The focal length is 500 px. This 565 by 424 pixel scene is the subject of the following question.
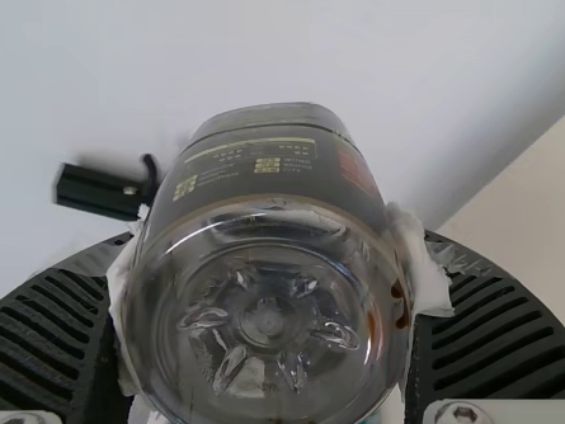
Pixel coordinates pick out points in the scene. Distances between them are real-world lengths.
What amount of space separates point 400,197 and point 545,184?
0.214 m

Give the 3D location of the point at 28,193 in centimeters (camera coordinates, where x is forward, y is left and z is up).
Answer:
(71.2, 35.2, 2.5)

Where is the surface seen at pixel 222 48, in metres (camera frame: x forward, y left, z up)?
(0.500, 0.057, 0.158)

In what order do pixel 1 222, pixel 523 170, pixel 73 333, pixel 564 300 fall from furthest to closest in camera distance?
pixel 1 222
pixel 523 170
pixel 564 300
pixel 73 333

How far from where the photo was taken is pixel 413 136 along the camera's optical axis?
560 mm

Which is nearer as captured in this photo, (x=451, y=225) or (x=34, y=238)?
(x=451, y=225)

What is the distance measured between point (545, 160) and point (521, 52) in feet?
0.339

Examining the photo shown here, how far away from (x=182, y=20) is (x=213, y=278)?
0.437m

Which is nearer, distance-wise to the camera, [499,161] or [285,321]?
[285,321]

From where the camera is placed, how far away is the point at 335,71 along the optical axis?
0.505 metres

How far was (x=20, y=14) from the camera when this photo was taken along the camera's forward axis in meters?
0.493

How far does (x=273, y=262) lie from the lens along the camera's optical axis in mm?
93

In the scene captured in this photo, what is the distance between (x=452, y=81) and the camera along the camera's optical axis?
0.496m

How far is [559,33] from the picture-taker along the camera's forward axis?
442 mm

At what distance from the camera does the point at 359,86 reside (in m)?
0.516

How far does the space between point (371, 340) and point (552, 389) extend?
1.33 inches

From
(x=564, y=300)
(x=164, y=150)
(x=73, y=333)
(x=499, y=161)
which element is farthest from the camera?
(x=164, y=150)

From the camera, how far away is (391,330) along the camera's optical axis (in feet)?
0.307

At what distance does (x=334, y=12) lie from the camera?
1.493 feet

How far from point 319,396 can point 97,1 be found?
0.474m

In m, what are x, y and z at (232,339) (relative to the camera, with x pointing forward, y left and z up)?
(0.097, 0.010, -0.025)

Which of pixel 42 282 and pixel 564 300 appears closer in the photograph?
pixel 42 282

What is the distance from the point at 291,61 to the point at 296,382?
17.45 inches
